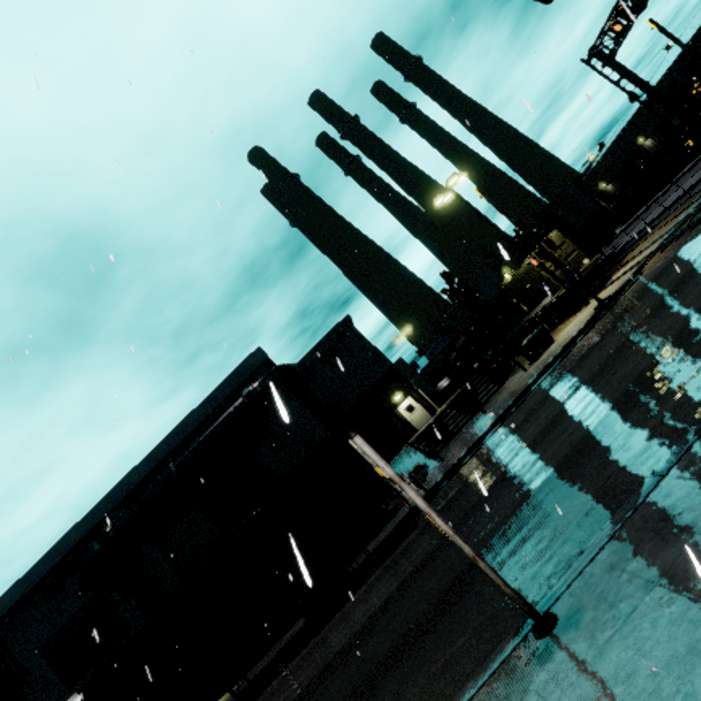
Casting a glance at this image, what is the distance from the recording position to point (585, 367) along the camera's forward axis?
16517mm

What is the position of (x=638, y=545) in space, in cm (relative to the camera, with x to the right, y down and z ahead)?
(294, 199, 533)

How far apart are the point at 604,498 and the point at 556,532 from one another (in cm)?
95

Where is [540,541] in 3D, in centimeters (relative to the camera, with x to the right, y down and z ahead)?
(302, 306, 828)

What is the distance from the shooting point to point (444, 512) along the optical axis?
16.5m

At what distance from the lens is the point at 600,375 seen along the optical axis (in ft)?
46.0

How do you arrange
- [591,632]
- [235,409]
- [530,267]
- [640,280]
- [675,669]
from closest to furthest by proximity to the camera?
[675,669] < [591,632] < [640,280] < [235,409] < [530,267]

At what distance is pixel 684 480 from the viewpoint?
18.4ft

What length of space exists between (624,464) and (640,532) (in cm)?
277

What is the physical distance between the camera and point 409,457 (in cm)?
3122

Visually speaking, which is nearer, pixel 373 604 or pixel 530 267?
pixel 373 604

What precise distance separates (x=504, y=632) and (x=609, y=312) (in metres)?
17.8

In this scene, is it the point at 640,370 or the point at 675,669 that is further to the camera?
the point at 640,370

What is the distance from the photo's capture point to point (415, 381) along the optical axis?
133ft

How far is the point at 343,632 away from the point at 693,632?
12.8 m

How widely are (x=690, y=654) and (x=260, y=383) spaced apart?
22.9m

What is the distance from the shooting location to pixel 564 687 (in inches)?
177

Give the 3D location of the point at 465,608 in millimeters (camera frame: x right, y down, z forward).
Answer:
(1920, 4296, 8622)

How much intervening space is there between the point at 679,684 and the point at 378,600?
11.9 metres

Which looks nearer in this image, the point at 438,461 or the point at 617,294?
the point at 617,294

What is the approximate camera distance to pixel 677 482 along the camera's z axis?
5.71m

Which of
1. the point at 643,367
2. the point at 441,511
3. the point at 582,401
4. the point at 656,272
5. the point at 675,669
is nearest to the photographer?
the point at 675,669

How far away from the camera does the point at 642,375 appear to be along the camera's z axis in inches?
430
